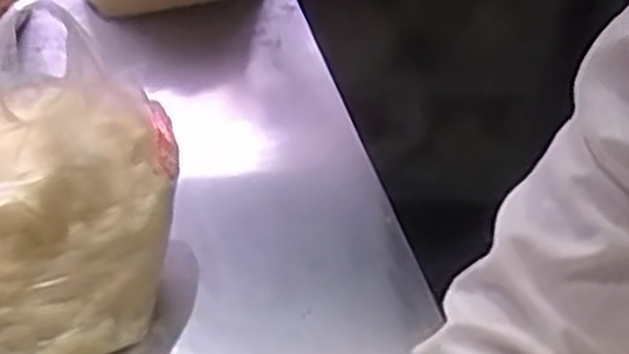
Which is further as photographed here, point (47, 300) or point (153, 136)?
point (153, 136)

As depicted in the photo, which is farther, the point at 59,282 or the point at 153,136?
the point at 153,136

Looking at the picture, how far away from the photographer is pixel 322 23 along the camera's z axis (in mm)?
1762

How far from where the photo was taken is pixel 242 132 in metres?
1.44

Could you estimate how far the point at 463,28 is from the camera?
6.336 ft

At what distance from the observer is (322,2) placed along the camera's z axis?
1.74 meters

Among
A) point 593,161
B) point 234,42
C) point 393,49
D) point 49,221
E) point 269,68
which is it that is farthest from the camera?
point 393,49

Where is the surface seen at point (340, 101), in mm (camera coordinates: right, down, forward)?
(35, -103, 1177)

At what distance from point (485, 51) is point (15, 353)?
1484 mm

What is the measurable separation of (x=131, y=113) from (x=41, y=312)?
186 mm

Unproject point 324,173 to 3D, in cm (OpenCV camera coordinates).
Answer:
(1.2, -0.4, 108.4)

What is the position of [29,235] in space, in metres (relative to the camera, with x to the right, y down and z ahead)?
(-0.220, 0.045, 0.654)

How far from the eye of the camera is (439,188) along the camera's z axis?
1947 mm

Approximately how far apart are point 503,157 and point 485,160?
0.132 feet

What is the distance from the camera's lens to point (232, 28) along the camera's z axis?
133.7 cm

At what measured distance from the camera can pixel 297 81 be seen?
120.9 cm

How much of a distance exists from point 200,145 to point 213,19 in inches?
8.64

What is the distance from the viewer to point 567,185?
40.3 cm

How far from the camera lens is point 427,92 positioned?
1933 mm

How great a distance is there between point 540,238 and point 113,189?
0.40 meters

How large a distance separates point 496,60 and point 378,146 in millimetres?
345

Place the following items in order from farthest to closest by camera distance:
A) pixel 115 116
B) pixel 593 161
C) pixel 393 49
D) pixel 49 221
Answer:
pixel 393 49 > pixel 115 116 > pixel 49 221 > pixel 593 161

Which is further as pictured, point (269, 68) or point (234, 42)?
point (234, 42)
